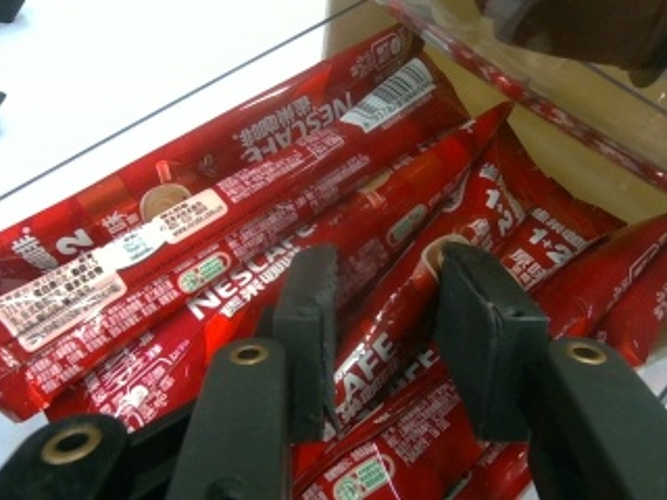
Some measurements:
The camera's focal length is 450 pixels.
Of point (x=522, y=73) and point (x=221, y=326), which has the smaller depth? point (x=522, y=73)
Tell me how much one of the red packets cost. I can't tell the price of a packet from this photo.
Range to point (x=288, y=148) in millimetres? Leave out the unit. 124
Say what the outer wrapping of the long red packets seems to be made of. Shiny plastic or foil film
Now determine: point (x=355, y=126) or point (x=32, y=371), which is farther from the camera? point (x=355, y=126)
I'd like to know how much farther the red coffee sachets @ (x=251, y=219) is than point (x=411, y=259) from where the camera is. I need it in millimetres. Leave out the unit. 21
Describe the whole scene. Several long red Nescafe coffee sachets lie in a pile, many of them overlapping. Two dark gripper jaws reach in over the pile from the bottom of the view. A pale surface shows at the upper left, and a yellowish area is visible behind the packets.
